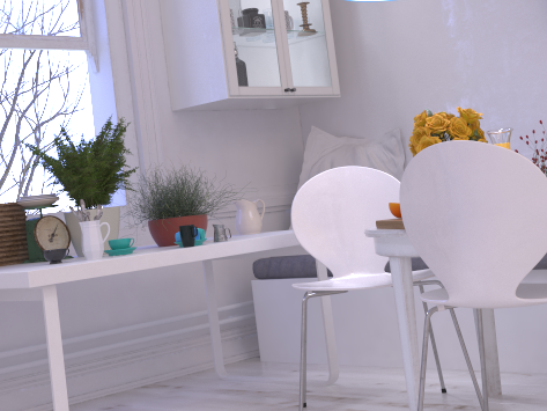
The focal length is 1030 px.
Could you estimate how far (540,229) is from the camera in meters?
2.51

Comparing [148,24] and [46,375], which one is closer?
[46,375]

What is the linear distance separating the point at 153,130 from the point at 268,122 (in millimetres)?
827

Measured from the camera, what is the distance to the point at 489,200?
2540 mm

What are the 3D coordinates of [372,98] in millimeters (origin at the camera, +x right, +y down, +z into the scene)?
(504, -545, 5292)

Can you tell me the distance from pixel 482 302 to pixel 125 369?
233 centimetres

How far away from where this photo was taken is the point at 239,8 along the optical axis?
4.76 meters

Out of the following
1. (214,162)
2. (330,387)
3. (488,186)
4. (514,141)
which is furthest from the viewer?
(214,162)

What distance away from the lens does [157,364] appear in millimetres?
4712

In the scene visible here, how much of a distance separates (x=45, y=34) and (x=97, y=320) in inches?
51.8

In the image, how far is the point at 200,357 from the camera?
4.90 metres

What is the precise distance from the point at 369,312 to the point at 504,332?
2.07 ft

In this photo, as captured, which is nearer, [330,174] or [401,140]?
[330,174]

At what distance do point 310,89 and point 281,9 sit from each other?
0.42m

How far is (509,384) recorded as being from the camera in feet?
12.5

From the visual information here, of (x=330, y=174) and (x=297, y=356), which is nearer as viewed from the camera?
(x=330, y=174)

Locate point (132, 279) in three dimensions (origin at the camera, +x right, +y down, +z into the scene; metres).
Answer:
(-0.64, 0.34, 4.66)

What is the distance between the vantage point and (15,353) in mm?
4094

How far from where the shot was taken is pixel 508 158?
2.51 meters

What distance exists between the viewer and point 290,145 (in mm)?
5549

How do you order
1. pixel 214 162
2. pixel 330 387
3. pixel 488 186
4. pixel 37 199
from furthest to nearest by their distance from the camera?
1. pixel 214 162
2. pixel 330 387
3. pixel 37 199
4. pixel 488 186

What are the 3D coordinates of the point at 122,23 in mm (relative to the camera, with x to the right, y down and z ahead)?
(-716, -860, 4781)

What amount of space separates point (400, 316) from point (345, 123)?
254 cm
